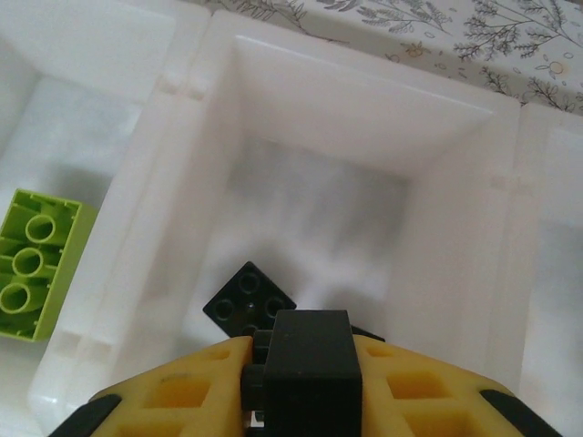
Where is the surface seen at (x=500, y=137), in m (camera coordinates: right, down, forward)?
(0.076, -0.030, 0.129)

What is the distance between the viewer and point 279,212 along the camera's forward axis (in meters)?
0.195

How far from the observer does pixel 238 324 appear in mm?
163

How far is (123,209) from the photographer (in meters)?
0.114

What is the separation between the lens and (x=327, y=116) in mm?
158

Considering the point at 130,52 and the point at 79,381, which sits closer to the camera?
the point at 79,381

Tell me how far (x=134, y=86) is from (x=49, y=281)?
103 millimetres

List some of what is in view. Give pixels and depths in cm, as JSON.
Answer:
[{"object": "tray", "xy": [365, 100], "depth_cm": 14.1}, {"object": "black brick", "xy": [305, 337], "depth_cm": 7.9}]

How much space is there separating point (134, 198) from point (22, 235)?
9.2cm

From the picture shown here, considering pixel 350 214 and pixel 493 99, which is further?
pixel 350 214

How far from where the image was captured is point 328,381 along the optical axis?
65mm

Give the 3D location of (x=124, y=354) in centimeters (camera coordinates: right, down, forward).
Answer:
(-5.2, 4.2, 10.9)

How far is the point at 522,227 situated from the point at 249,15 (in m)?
0.197

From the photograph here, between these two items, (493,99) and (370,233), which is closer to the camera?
(493,99)

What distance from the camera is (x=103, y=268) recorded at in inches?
4.32

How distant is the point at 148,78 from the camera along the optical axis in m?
0.169

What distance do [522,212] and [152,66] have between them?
0.161 meters

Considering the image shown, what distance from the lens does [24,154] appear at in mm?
190
